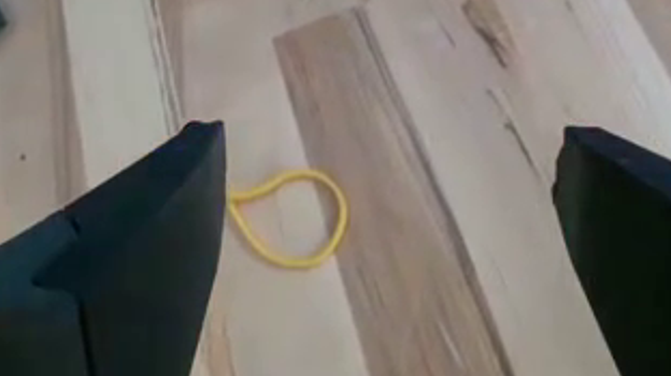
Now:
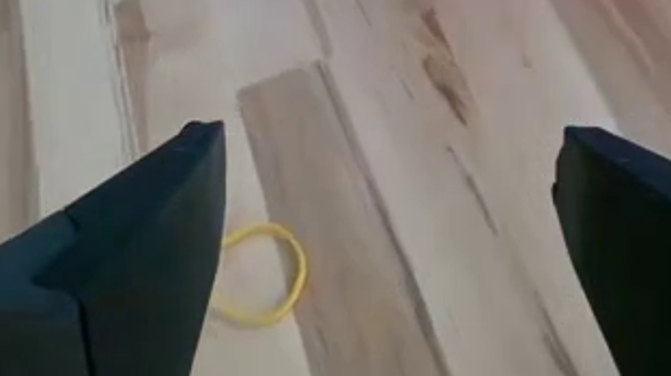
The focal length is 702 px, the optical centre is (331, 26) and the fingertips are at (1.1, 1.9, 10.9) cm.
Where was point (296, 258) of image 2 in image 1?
[337, 202]
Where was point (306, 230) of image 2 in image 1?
[346, 176]
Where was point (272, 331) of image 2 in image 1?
[313, 273]
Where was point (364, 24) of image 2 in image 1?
out of view
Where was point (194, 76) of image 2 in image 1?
[230, 24]
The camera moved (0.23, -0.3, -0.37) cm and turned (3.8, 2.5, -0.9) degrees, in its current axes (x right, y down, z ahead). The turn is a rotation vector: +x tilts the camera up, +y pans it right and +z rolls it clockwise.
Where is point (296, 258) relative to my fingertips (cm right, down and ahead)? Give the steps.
Match in image 1: (337, 202)
Lens distortion: small
With the camera's turn undone = (337, 202) rotated by (-3.8, -2.5, 0.9) degrees = (303, 252)
Shift in x = 303 - 296 = 7 px, too small to triangulate
Depth by eye ≈ 25.1 cm
Right of the camera = (x - centre x) × depth / focal length = (296 - 331) × 25.1 / 702 = -1.3 cm
Down from the camera = (y - centre y) × depth / focal length = (258 - 26) × 25.1 / 702 = 8.3 cm
From the fingertips = (right, down, depth) - fingertips = (-1.3, 8.3, 25.1) - (1.1, 1.9, 10.9) = (-2.4, 6.4, 14.2) cm
Would closing now pinch that exact spot? no
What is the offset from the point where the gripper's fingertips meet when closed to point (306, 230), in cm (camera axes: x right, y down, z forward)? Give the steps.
Match in image 1: (346, 176)
Lens distortion: small
With the camera's turn undone = (346, 176) rotated by (-3.8, -2.5, 0.9) degrees = (313, 225)
Shift in x = 313 - 306 = 7 px, too small to triangulate
Depth by eye ≈ 25.5 cm
Right of the camera = (x - centre x) × depth / focal length = (306 - 331) × 25.5 / 702 = -0.9 cm
Down from the camera = (y - centre y) × depth / focal length = (230 - 26) × 25.5 / 702 = 7.4 cm
From the fingertips = (right, down, depth) - fingertips = (-0.9, 7.4, 25.5) - (1.1, 1.9, 10.9) = (-2.0, 5.5, 14.6) cm
Would closing now pinch that exact spot? no
